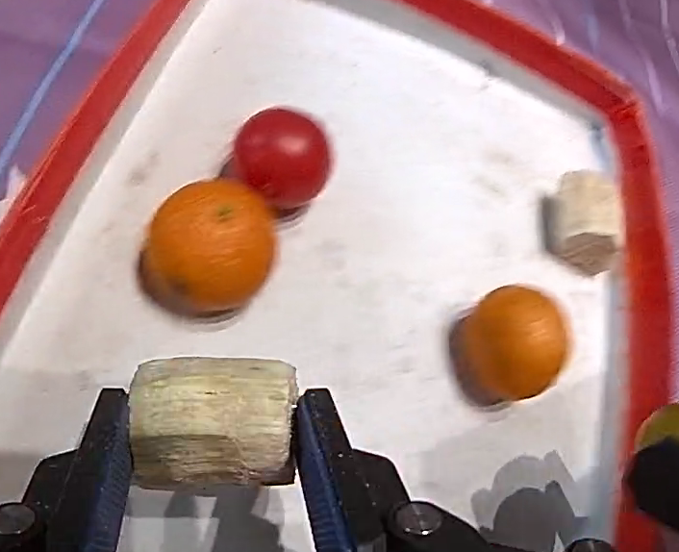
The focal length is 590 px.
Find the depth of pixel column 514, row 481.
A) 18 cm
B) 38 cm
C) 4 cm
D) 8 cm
A) 18 cm
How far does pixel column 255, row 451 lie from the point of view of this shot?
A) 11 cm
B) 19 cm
A) 11 cm
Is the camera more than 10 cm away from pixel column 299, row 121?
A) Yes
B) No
A) Yes
